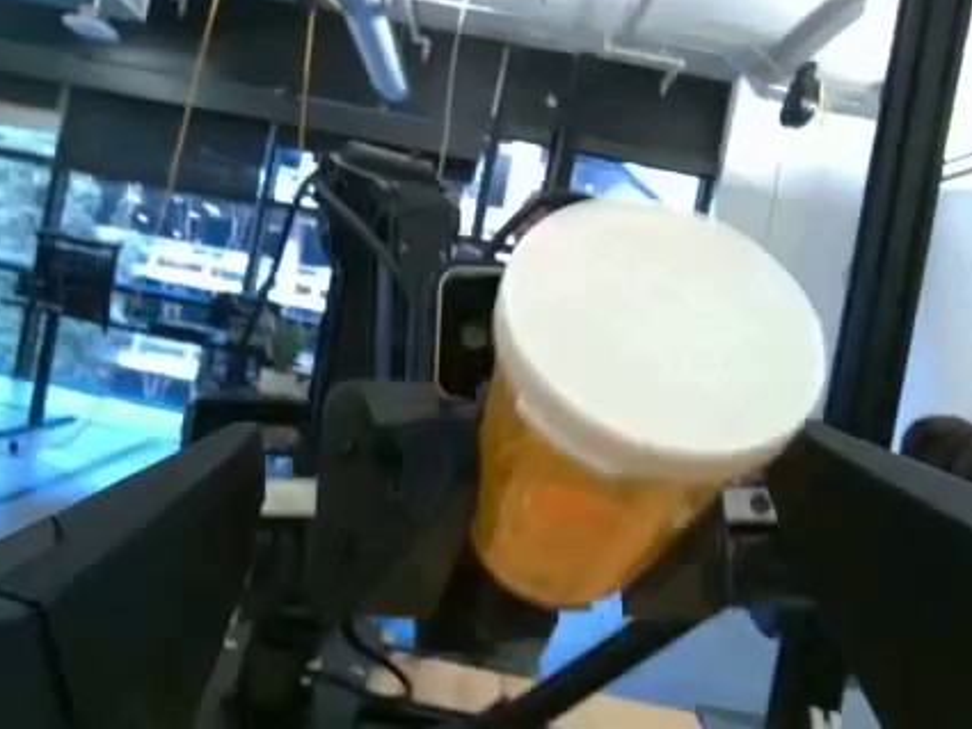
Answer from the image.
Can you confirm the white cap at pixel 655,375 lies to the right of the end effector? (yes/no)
Yes.
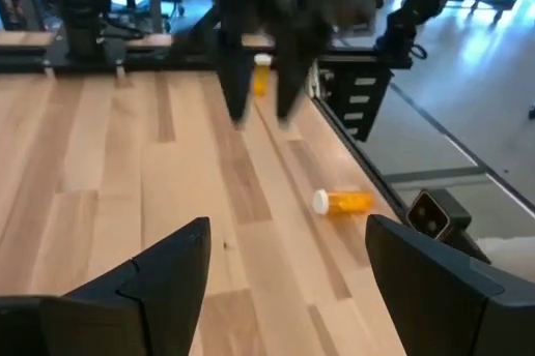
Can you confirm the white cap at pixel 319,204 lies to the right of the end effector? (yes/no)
Yes.
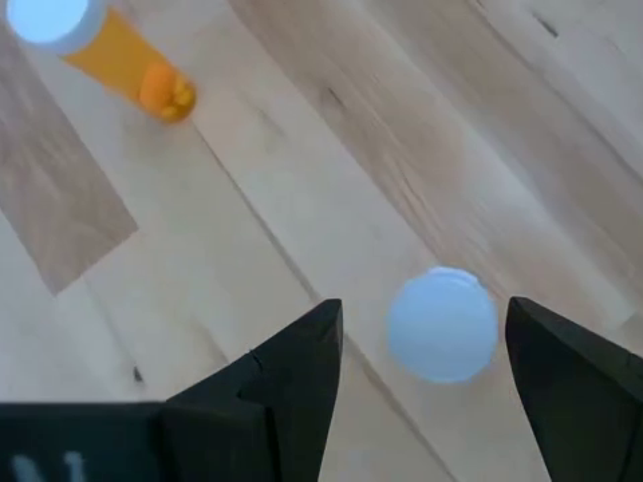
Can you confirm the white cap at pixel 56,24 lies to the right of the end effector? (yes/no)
No.
